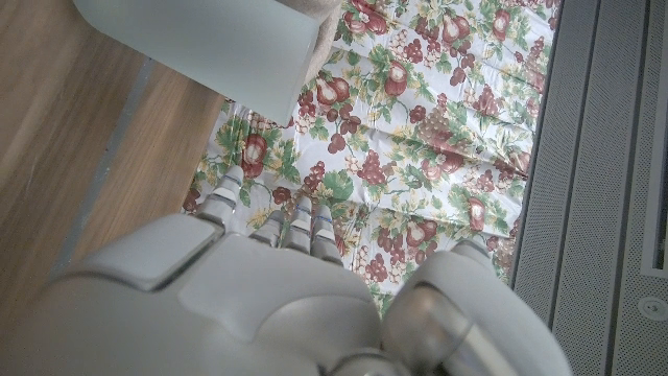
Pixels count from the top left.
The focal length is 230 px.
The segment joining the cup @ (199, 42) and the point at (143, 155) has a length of 21 centimetres.
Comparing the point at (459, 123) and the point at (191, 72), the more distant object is the point at (459, 123).
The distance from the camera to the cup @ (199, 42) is 18 centimetres.
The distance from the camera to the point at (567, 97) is 122 centimetres.
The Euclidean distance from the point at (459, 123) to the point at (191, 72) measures 66 centimetres.
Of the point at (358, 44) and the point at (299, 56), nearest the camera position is the point at (299, 56).
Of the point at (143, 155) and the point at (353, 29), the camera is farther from the point at (353, 29).
